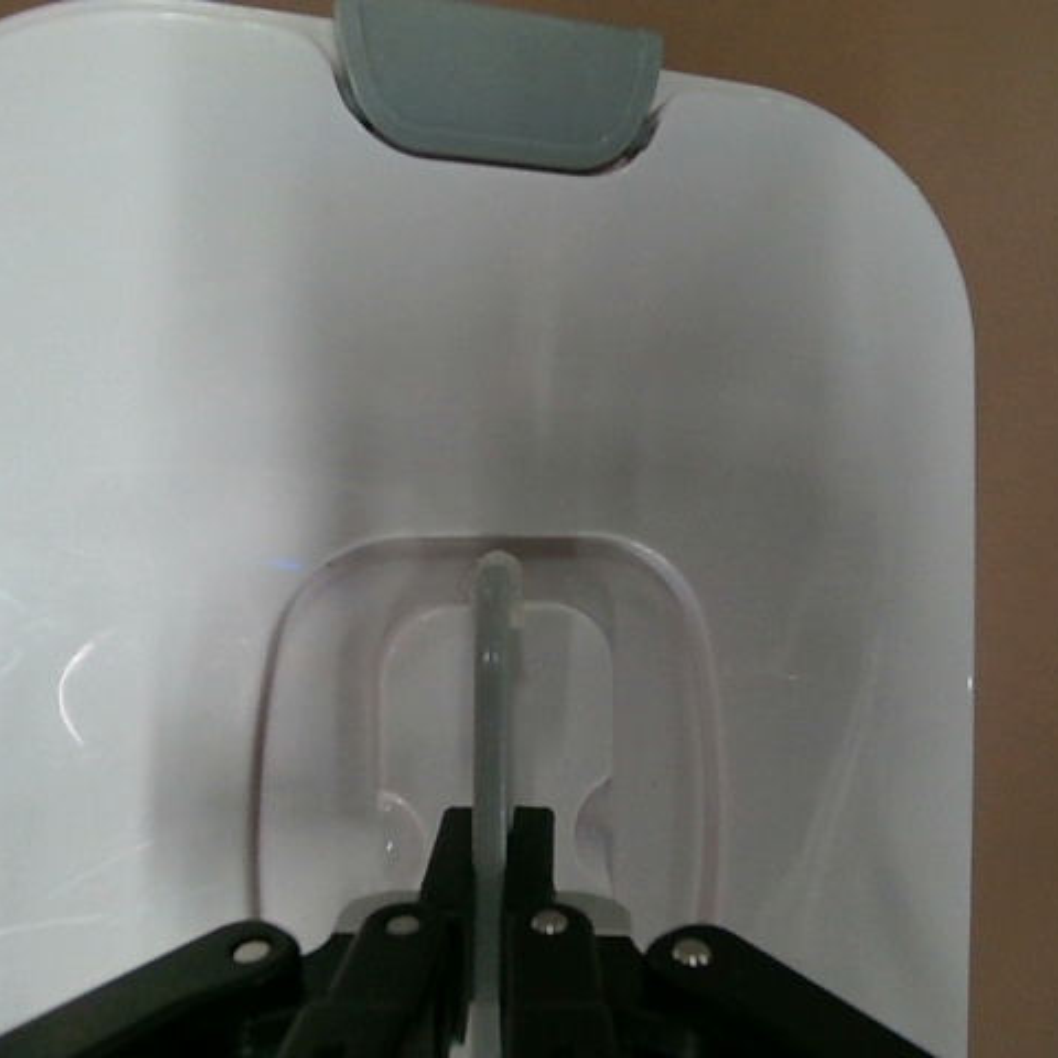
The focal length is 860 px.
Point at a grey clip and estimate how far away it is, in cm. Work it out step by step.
Pixel: (492, 91)
Edge pixels: (339, 67), (654, 103)
Size in the image = sqrt((654 - 339)**2 + (103 - 67)**2) = 317 px
True size ~ 6.5 cm
Depth = focal length * true size / size in the image = 860 * 6.5 / 317 = 17.6 cm
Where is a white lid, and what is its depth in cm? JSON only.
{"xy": [102, 441], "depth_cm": 17.3}
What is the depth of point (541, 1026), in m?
0.09
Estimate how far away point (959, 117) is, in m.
0.37
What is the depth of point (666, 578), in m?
0.20
